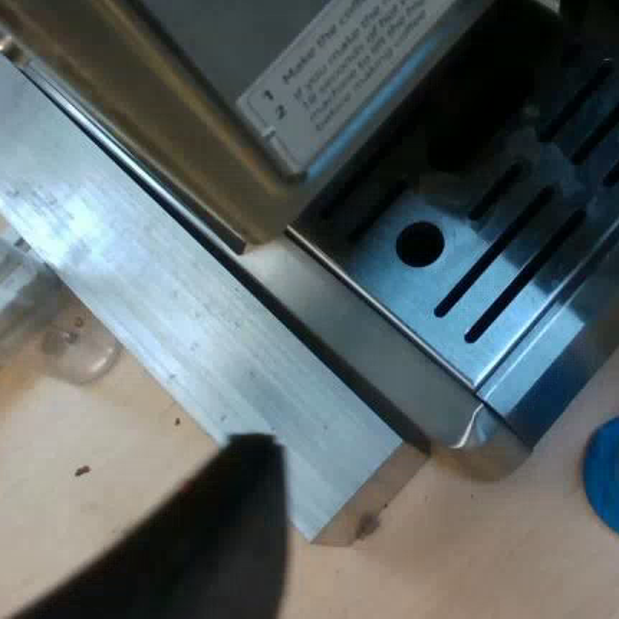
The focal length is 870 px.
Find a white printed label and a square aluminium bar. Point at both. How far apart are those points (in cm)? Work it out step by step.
White printed label: pixel (382, 30), depth ≈ 14.0 cm
Square aluminium bar: pixel (154, 318), depth ≈ 35.4 cm
Difference across the image ≈ 11.7 cm
Depth difference = 35.4 - 14.0 = 21.4 cm
Total distance = sqrt(difference across the image^2 + depth difference^2) = sqrt(11.7^2 + 21.4^2) = 24.4 cm
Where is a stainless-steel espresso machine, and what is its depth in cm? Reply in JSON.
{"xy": [180, 45], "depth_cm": 10.9}
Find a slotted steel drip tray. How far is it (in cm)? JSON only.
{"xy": [540, 388], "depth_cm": 32.2}
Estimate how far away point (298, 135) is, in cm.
14.1
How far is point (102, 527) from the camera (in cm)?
38.7
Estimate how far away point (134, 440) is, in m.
0.397
